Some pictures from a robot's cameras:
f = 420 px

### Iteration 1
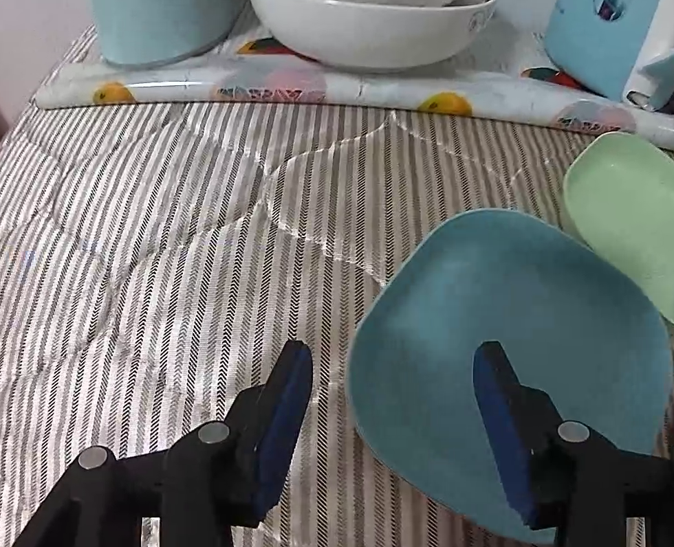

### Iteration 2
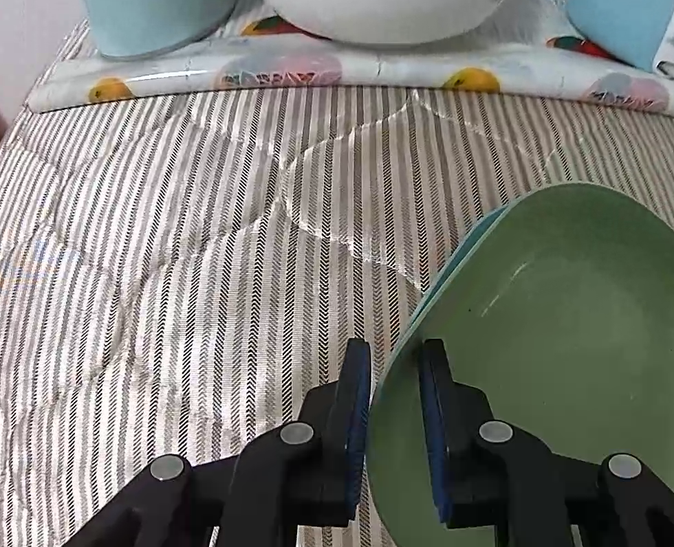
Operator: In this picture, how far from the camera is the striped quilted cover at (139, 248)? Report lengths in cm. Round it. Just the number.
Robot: 21
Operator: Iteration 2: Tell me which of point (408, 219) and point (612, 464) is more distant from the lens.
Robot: point (408, 219)
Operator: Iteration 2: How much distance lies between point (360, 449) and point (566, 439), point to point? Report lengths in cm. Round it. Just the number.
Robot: 9
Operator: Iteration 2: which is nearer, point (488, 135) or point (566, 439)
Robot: point (566, 439)
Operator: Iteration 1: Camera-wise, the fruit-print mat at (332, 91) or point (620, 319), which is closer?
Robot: point (620, 319)
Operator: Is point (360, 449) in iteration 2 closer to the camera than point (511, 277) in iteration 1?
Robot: Yes.
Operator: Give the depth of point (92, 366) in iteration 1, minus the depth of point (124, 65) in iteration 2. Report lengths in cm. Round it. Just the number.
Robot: -7
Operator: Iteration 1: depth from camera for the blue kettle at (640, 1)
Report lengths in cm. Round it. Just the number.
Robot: 21
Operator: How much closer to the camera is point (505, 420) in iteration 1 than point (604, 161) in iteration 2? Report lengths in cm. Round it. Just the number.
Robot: 14
